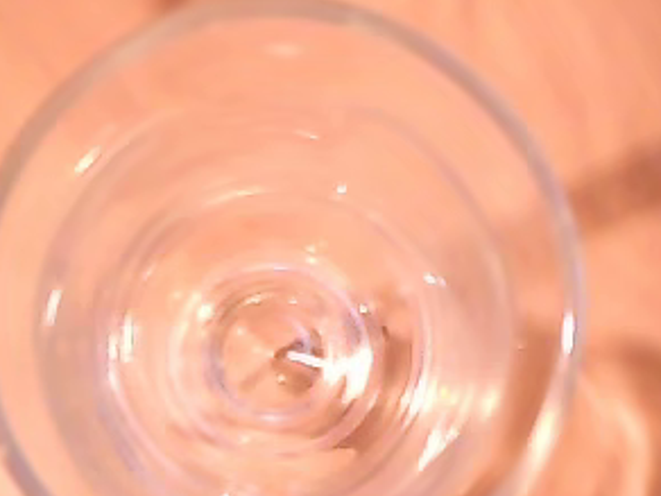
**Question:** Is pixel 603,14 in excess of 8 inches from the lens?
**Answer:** yes

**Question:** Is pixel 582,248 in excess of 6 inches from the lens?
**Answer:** yes

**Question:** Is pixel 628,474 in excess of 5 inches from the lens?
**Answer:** yes

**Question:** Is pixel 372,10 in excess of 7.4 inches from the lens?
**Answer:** yes

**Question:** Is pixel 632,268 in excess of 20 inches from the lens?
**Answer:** no

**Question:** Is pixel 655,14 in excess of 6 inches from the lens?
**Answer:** yes

